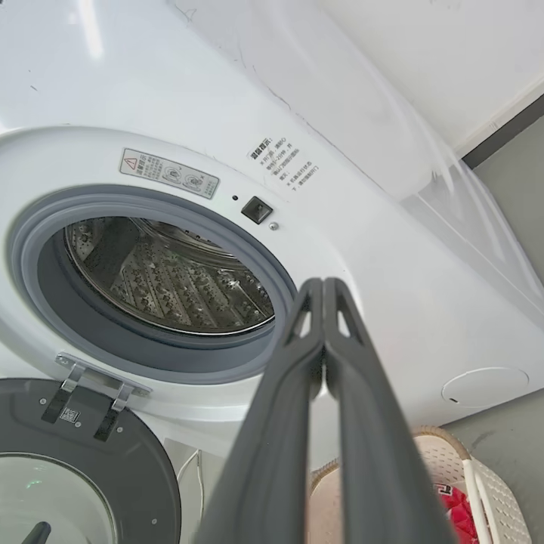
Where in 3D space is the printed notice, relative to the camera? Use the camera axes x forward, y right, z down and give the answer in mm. (288, -32, -89)
